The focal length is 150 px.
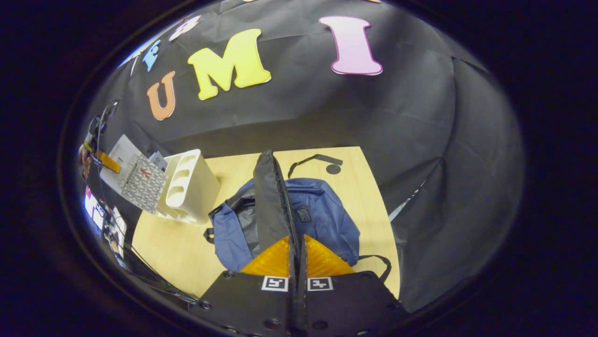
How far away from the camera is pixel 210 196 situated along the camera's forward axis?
0.493m

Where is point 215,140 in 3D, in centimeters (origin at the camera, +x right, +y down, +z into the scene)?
(-43.1, -18.5, 65.9)

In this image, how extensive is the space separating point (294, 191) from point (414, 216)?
0.777 m

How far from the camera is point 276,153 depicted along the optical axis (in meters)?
0.693

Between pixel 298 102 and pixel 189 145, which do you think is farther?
pixel 189 145

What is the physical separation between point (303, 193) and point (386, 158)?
431mm

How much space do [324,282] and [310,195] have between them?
37.5 cm

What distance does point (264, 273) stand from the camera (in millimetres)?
74

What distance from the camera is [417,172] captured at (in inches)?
22.49

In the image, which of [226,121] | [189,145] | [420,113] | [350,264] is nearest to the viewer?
[350,264]

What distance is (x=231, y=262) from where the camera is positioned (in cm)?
30.5

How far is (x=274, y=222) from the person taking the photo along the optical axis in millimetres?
167

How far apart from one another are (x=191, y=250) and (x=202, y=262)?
0.071 meters

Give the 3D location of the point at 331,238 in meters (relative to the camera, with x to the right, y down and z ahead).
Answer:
(0.073, 0.177, 0.319)

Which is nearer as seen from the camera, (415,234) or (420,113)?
(420,113)

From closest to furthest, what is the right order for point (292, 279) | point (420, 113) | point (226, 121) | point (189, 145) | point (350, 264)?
point (292, 279) < point (350, 264) < point (420, 113) < point (226, 121) < point (189, 145)

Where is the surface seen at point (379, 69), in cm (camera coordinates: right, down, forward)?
(24.6, -36.4, 30.8)

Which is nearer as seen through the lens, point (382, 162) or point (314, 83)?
point (314, 83)

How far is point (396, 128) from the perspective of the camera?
1.556 feet

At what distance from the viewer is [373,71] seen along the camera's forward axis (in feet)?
1.053

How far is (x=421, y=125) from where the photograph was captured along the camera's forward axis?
41.3 cm

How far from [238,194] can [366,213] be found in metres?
0.400

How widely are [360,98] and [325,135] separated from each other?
0.759ft
